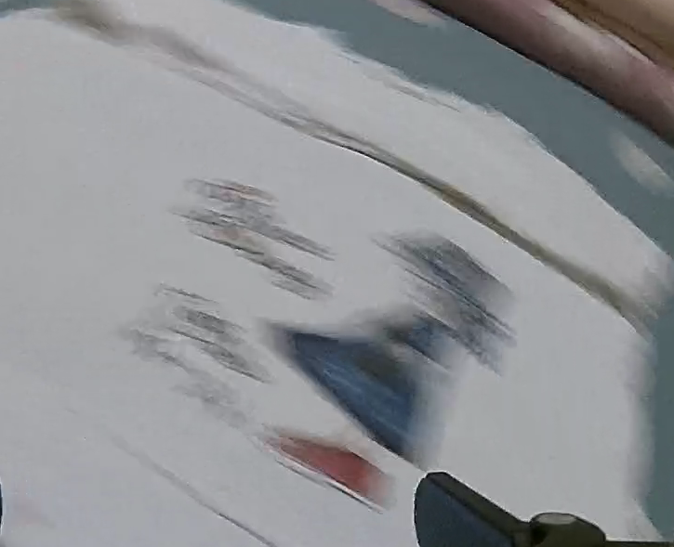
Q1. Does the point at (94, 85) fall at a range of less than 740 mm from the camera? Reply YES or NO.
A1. YES

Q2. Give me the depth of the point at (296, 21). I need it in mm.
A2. Roughly 634 mm.

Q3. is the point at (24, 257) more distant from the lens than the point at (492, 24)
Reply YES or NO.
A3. NO

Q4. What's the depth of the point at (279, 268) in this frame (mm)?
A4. Roughly 300 mm.

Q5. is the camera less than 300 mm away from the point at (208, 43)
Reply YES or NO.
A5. NO

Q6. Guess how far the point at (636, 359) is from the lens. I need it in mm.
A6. That's 360 mm.

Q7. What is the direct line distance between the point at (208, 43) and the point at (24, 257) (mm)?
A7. The distance is about 298 mm.

